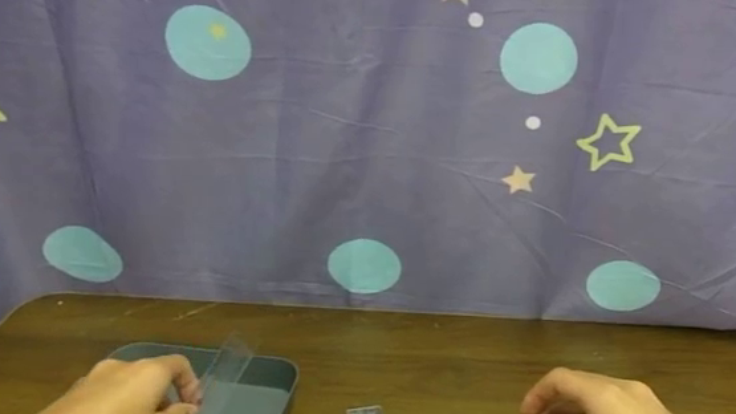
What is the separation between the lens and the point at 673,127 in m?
0.572

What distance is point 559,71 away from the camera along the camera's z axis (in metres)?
0.566

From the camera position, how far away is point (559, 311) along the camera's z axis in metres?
0.740

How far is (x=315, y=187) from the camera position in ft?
2.231

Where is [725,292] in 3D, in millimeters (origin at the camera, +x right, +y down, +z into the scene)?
(418, 112, 671)

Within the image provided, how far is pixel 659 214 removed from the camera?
62.8cm

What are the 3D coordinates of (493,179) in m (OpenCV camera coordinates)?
(0.133, -0.033, 0.649)

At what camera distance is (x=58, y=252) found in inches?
30.09

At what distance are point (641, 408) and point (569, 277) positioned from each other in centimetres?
36.4

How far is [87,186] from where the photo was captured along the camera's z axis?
2.303 ft

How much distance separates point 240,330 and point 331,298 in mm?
109

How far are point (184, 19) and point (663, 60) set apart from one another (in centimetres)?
42.6

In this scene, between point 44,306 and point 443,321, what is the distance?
46.2cm

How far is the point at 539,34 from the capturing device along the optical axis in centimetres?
55.2

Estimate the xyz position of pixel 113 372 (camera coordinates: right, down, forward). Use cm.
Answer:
(-15.0, 11.0, 40.3)

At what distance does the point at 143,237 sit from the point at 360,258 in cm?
23.7

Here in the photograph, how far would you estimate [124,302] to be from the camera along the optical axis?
2.590ft
